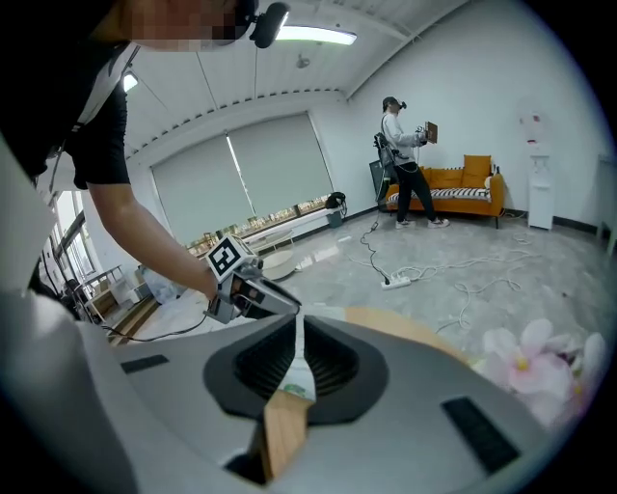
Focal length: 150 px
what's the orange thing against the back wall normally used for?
sitting on

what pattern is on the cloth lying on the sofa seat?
black and white stripes

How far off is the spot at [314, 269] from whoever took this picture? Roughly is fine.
1.6 m

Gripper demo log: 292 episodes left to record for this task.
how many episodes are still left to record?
292 episodes

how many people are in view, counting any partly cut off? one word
two

